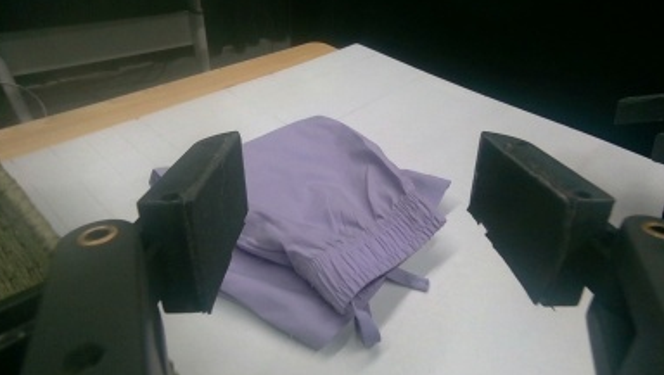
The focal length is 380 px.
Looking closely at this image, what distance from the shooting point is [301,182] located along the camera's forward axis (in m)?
0.350

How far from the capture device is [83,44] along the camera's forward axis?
4.872 ft

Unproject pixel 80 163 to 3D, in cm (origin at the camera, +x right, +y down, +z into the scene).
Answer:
(-24.1, -2.3, 36.3)

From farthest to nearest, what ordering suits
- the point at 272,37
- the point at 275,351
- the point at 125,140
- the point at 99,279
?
the point at 272,37, the point at 125,140, the point at 275,351, the point at 99,279

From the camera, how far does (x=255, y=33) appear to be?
1.992 m

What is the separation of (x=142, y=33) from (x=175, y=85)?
1.313 m

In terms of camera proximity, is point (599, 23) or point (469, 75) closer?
point (599, 23)

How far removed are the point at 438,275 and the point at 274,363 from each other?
0.141 m

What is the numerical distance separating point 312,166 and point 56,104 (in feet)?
5.640

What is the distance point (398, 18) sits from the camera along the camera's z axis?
1000 millimetres

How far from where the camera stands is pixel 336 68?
59.7cm

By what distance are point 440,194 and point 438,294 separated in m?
0.099

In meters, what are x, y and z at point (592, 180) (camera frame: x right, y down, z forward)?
(0.294, -0.008, 0.413)

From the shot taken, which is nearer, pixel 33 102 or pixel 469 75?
pixel 469 75

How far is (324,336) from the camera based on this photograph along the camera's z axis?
24.1 centimetres

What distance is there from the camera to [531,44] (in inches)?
27.02

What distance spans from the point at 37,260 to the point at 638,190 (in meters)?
0.568

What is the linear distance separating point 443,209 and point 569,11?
1.664 ft

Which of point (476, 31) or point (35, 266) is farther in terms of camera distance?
point (476, 31)

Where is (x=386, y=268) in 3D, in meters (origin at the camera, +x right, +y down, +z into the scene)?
(0.038, 0.056, 0.260)

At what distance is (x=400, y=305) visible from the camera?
272 millimetres

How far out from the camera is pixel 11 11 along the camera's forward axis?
1300mm

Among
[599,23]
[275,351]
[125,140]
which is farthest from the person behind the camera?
[599,23]
